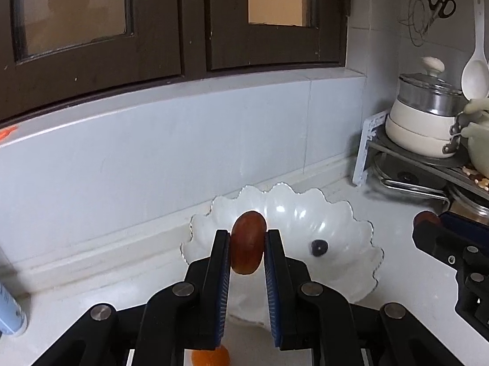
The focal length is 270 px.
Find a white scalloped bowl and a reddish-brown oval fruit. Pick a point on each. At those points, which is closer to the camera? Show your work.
White scalloped bowl: at (305, 218), depth ≈ 46.1 cm
Reddish-brown oval fruit: at (250, 226), depth ≈ 11.8 cm
Comparison: 11.8 < 46.1
Closer to the camera: reddish-brown oval fruit
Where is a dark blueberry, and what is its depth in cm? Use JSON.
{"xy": [319, 246], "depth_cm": 40.6}
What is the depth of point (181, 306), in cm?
6.8
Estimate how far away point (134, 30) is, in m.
0.339
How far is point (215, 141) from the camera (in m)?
0.420
